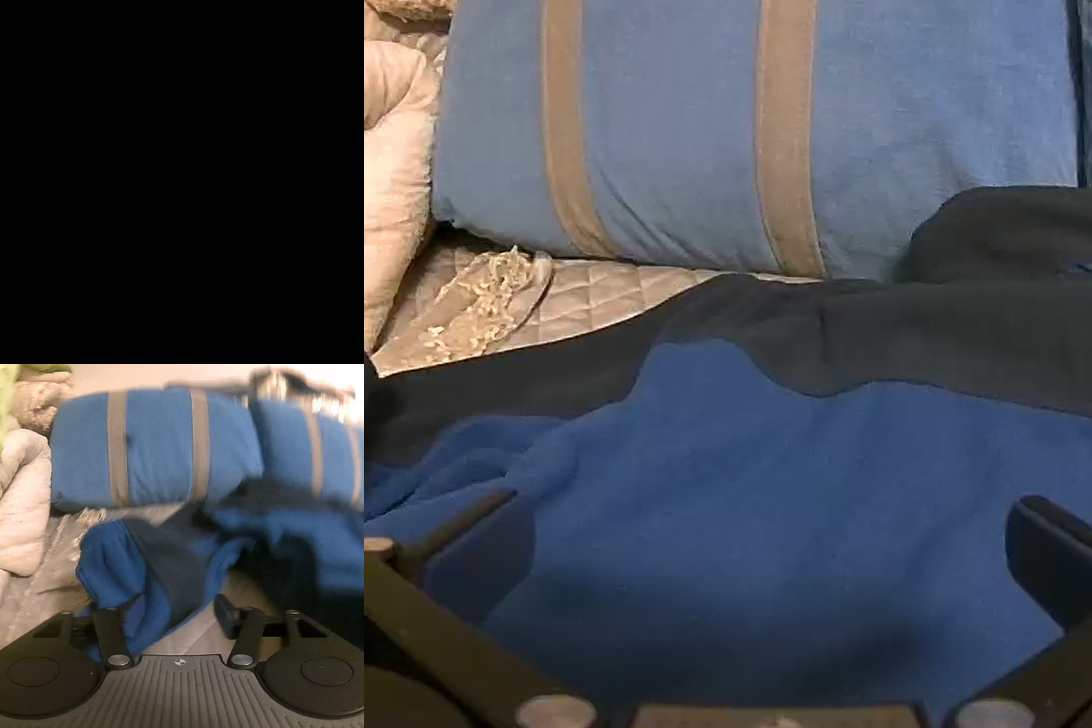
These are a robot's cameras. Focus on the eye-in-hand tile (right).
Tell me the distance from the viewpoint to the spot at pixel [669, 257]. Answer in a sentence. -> It's 58.2 cm away.
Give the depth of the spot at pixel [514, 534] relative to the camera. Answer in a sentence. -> The spot at pixel [514, 534] sits about 11.7 cm away.
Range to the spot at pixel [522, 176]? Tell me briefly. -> Depth: 60.1 cm.
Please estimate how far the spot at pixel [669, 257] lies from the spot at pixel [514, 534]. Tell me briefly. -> Just about 47.8 cm.
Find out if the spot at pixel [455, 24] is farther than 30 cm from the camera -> yes
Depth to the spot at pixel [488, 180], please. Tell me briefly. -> Estimated at 61.5 cm.
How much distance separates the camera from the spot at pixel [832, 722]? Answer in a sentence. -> It's about 5.7 cm away.
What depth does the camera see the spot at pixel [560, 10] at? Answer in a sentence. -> I'd estimate 54.2 cm.
